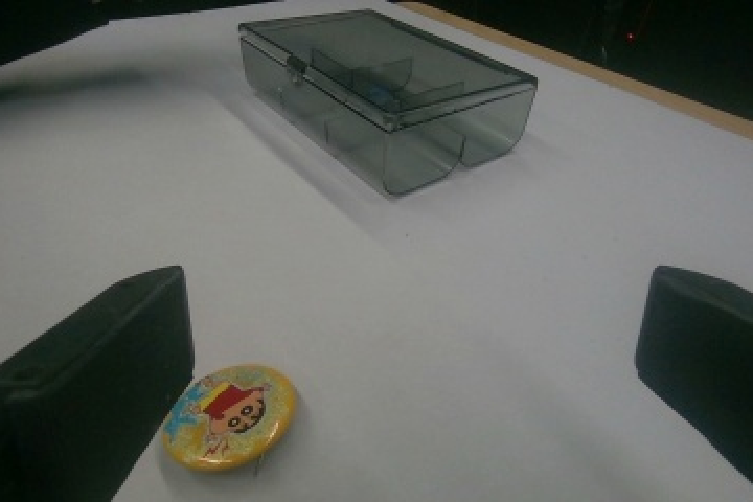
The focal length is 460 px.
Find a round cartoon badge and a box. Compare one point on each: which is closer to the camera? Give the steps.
Round cartoon badge: at (229, 417), depth ~ 14.7 cm
Box: at (411, 107), depth ~ 23.7 cm
Depths: 14.7 < 23.7
Answer: round cartoon badge
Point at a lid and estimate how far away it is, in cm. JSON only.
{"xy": [396, 72], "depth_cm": 37.0}
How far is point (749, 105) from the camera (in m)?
1.474
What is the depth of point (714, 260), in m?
0.237
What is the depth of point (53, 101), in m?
0.340
